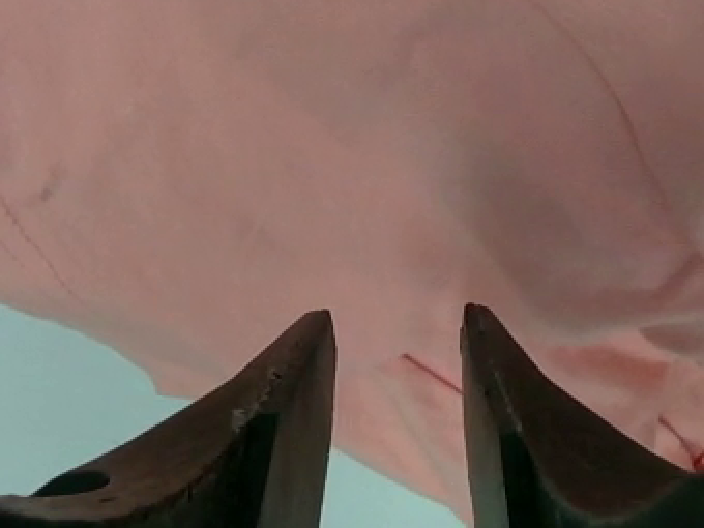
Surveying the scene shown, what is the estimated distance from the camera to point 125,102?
180mm

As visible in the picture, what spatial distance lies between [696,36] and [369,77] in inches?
2.47

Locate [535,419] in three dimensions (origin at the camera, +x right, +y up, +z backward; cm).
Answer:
(2.1, -1.8, -9.2)

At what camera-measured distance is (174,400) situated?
0.262m

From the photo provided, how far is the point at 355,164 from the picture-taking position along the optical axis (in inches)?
6.95

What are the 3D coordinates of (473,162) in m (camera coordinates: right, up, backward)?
(0.025, 0.021, -0.167)

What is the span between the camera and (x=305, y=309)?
0.682 feet

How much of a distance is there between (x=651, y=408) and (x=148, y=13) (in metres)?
0.150

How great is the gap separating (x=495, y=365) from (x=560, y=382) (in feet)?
0.318

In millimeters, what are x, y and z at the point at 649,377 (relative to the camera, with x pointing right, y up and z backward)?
(73, -28, -198)

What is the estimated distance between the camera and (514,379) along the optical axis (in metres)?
0.106

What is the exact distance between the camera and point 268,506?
9.2 centimetres

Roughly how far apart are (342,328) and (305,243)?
28mm

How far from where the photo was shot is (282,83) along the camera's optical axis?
16.9 cm

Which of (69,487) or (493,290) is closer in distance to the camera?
(69,487)

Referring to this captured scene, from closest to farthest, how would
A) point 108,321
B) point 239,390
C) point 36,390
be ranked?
1. point 239,390
2. point 108,321
3. point 36,390

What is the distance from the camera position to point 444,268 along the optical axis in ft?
0.619

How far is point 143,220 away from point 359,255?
52 millimetres

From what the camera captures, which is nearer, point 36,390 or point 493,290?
point 493,290

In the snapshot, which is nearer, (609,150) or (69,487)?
(69,487)

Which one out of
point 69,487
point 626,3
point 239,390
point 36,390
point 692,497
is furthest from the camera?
point 36,390

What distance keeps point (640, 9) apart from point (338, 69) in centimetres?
6.0

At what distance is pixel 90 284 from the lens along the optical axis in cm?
21.1
